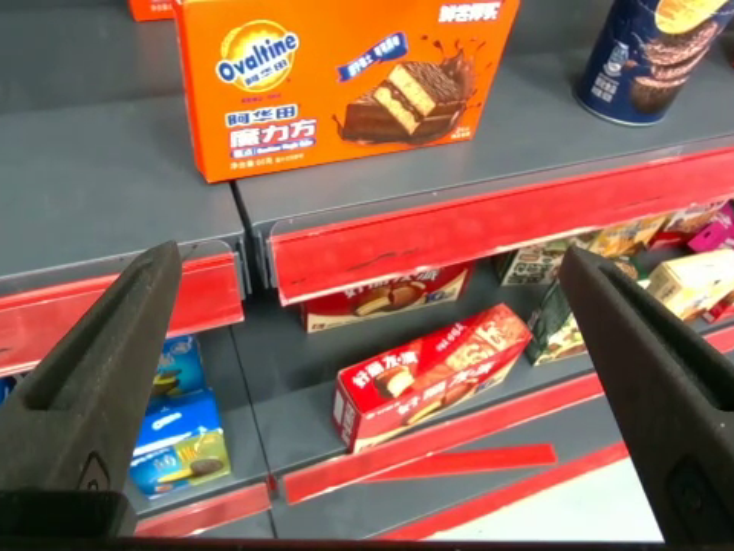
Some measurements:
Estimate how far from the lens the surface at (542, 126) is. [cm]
34.1 cm

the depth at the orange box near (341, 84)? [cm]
25.5 cm

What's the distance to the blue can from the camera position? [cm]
31.6 cm

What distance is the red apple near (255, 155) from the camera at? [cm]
There isn't a red apple in this view.

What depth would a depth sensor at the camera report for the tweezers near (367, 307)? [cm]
I can't see the tweezers here.

